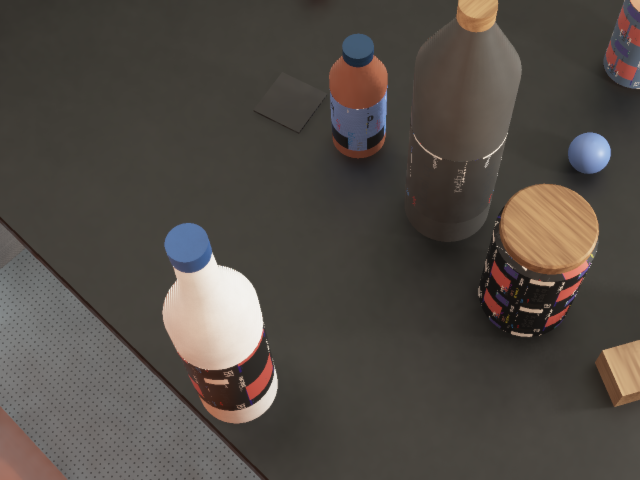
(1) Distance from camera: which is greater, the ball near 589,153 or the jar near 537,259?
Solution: the ball
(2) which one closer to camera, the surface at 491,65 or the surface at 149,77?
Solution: the surface at 491,65
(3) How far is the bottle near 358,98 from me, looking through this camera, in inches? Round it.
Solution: 37 inches
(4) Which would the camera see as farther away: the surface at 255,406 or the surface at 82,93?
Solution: the surface at 82,93
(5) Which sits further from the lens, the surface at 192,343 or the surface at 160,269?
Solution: the surface at 160,269
